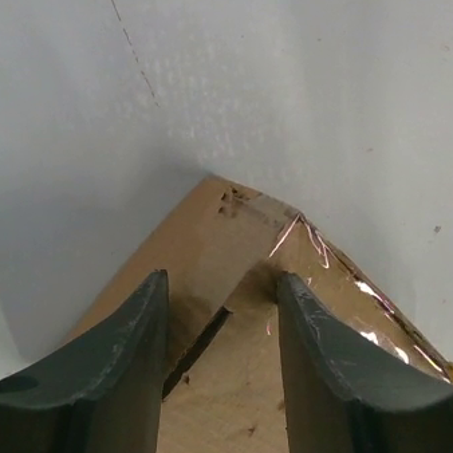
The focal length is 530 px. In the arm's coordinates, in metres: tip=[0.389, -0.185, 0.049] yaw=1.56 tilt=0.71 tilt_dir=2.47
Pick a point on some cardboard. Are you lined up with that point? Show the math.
Cardboard: at (225, 244)
Going straight down, the gripper lands at: (221, 274)
Gap right in the image ≈ 0.005 m
Gap up in the image ≈ 0.005 m
Image right, in the arm's axes = (cos(yaw), sin(yaw)) = (cos(1.56), sin(1.56)) = (0.011, 1.000)
Image up, in the arm's axes = (-sin(yaw), cos(yaw)) = (-1.000, 0.011)
Move = gap right * image right + gap up * image up = 0.005 * (0.011, 1.000) + 0.005 * (-1.000, 0.011) = (-0.005, 0.005) m
New position = tip + move = (0.389, -0.185) + (-0.005, 0.005) = (0.384, -0.180) m
Length of the move = sqrt((-0.005)^2 + 0.005^2) = 0.007 m
Lined up (within 0.02 m)? 0.007 < 0.02, so yes
